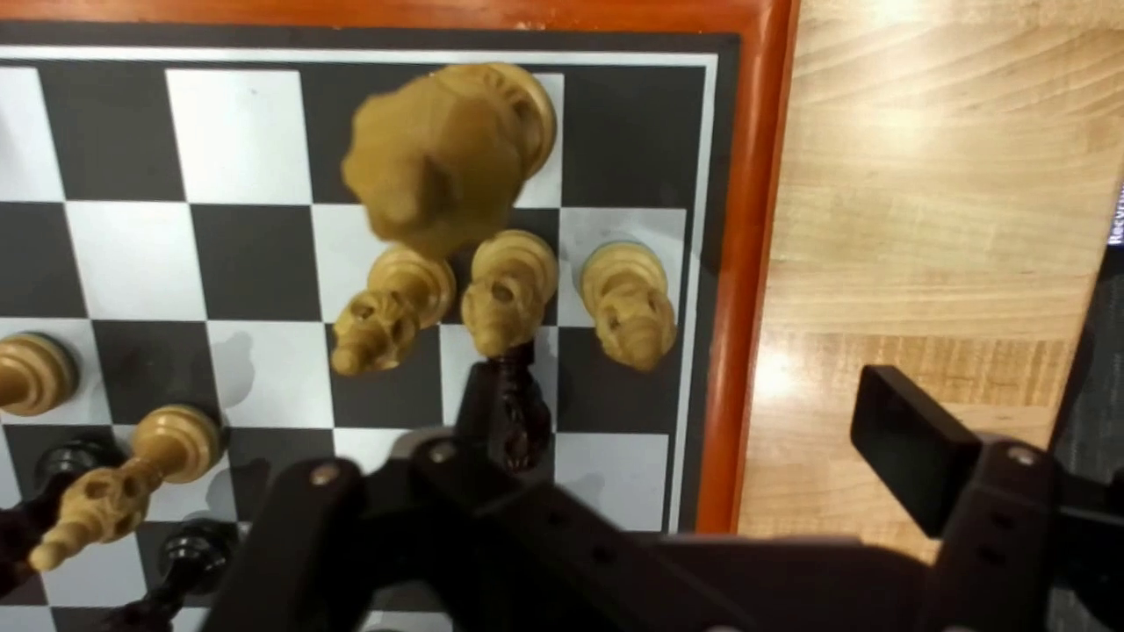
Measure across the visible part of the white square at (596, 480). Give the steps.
Actual size ≈ 4.0 cm
Edge pixels: (555, 479), (664, 483)
Size in pixels = √((664 − 555)² + (483 − 479)²) = 109 px
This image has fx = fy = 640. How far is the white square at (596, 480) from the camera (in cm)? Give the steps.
Depth = focal length × actual size / size in pixels = 640 × 4.0 / 109 = 23.5 cm
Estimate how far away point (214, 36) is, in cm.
19.3
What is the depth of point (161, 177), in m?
0.207
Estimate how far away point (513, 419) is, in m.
0.204
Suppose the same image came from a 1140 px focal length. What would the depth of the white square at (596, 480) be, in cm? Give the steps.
Depth = focal length × actual size / size in pixels = 1140 × 4.0 / 109 = 41.8 cm
